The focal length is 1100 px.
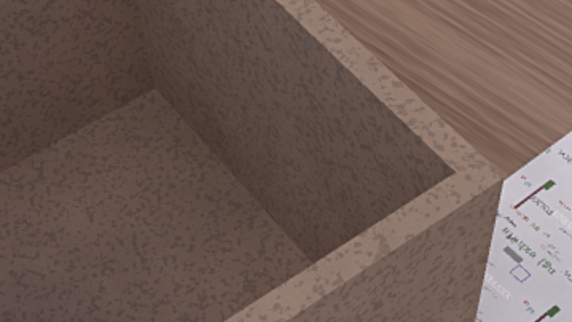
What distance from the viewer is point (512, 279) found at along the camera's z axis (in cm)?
54.5

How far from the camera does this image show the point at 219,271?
55.2cm

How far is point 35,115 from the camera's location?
23.03 inches

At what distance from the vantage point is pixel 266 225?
1.864ft

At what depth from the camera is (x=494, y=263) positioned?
1.808 feet

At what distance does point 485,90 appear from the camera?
62.3cm
